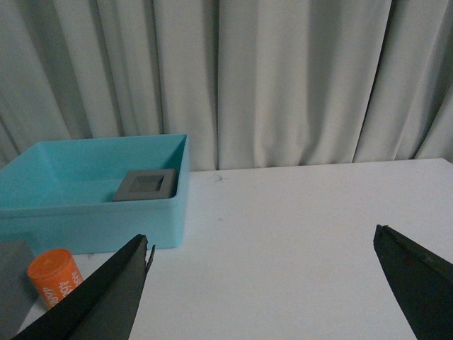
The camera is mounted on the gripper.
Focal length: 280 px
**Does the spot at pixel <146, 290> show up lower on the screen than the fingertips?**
yes

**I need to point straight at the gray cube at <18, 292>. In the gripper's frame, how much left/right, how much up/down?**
left 26.8 cm and down 23.2 cm

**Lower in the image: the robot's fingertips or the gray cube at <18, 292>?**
the gray cube at <18, 292>

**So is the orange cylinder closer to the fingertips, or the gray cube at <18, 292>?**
orange cylinder

